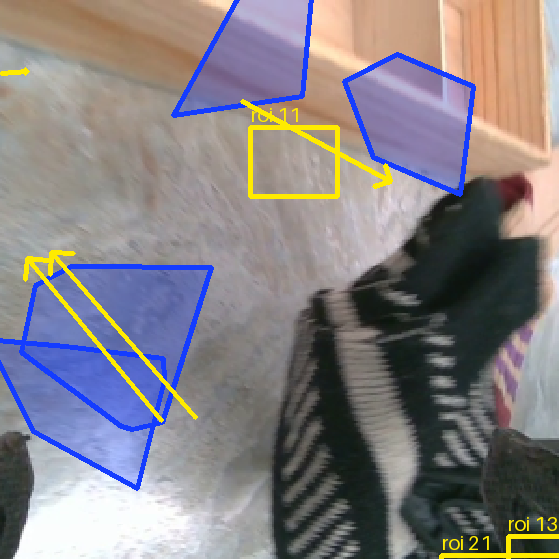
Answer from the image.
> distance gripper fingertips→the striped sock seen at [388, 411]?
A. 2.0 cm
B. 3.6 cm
B
